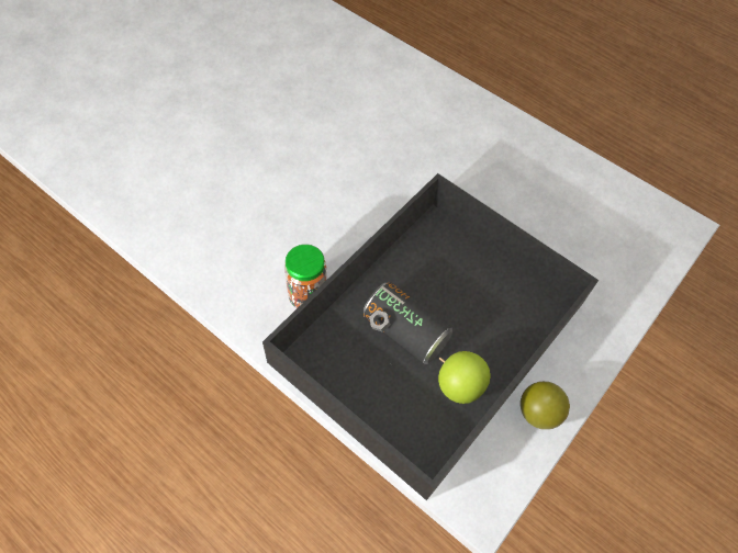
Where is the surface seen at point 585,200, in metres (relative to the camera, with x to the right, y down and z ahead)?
(0.374, -0.132, 1.164)

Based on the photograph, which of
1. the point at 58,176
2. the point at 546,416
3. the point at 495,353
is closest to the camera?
the point at 546,416

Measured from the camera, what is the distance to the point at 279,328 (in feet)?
3.067

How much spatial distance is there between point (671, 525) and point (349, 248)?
117.0cm

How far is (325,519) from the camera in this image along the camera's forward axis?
1.638 meters

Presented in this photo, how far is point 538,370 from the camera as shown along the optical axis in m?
1.001

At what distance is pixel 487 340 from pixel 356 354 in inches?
7.86

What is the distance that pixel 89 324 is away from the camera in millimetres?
1873

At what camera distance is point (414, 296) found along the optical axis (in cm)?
105.1

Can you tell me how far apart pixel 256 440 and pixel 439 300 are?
879 mm

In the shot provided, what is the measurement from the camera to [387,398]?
0.965 m

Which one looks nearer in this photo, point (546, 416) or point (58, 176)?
point (546, 416)

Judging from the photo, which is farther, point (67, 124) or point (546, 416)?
point (67, 124)

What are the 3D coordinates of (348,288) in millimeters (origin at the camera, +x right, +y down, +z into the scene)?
(-32, 18, 1054)

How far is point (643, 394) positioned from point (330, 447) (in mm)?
861

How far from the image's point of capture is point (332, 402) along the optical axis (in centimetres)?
88.6

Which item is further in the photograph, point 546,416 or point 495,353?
point 495,353

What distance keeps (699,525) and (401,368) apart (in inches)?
44.56

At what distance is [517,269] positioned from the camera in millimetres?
1084

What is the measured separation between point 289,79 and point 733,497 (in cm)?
148.5

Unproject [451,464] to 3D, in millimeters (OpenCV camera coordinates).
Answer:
(105, 238, 850)

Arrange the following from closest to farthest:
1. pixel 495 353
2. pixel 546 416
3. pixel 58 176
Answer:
pixel 546 416
pixel 495 353
pixel 58 176

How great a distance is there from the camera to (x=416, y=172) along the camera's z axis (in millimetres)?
1180
